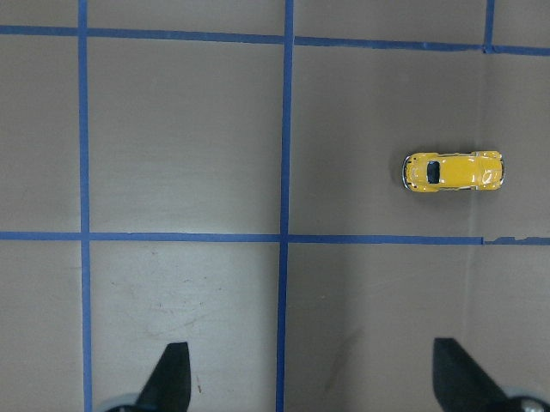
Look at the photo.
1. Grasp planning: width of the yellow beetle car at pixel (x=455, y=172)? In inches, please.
1.7 inches
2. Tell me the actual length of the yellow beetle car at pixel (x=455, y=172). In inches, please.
4.7 inches
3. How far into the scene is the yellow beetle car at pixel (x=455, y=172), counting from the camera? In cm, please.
46.1 centimeters
